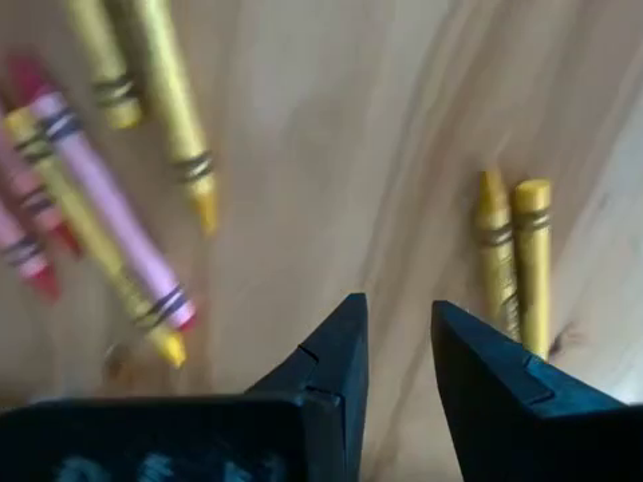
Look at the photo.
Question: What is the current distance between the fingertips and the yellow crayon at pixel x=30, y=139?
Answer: 4.5 in.

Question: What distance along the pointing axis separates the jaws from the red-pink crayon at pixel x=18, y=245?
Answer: 1.1 in.

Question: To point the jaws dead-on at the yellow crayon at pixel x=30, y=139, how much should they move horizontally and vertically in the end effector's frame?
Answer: Left 4.1 in, up 1.6 in.

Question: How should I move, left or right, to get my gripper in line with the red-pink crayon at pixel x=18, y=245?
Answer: Left.

